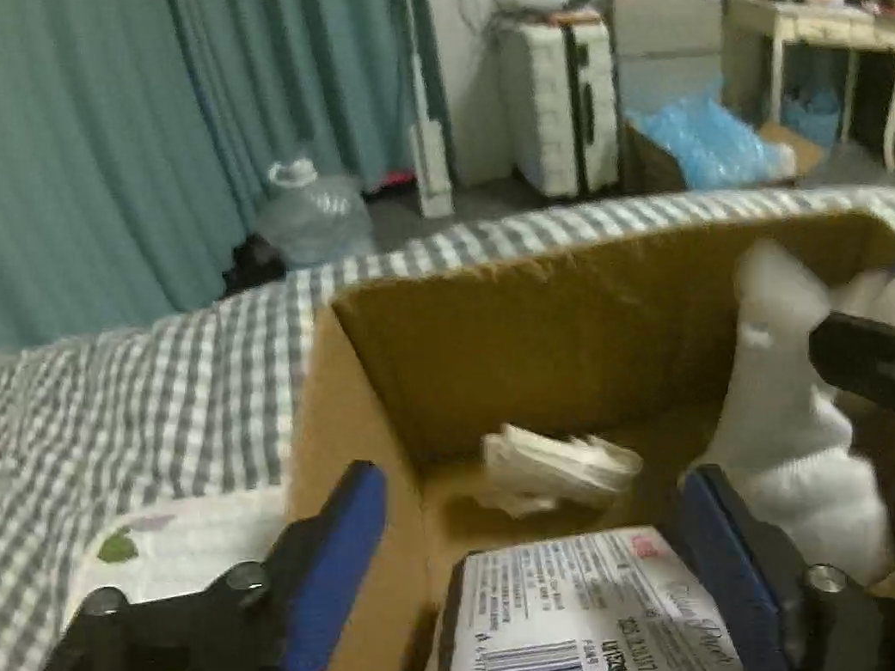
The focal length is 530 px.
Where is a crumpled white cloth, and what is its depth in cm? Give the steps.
Location: (559, 462)
Opposite edges: (484, 466), (628, 488)
Span in the image = √((628 - 484)² + (488 - 466)²) = 146 px
Physical span ≈ 5.8 cm
Distance = focal length × physical span / span in the image = 530 × 5.8 / 146 = 21.1 cm
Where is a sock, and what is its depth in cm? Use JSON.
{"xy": [801, 446], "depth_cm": 16.6}
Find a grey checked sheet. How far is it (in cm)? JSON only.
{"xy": [103, 385], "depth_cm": 31.8}
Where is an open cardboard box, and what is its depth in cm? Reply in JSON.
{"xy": [499, 308], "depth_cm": 18.3}
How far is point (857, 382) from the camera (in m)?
0.105
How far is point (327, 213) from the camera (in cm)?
131.9
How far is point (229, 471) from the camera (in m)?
0.258
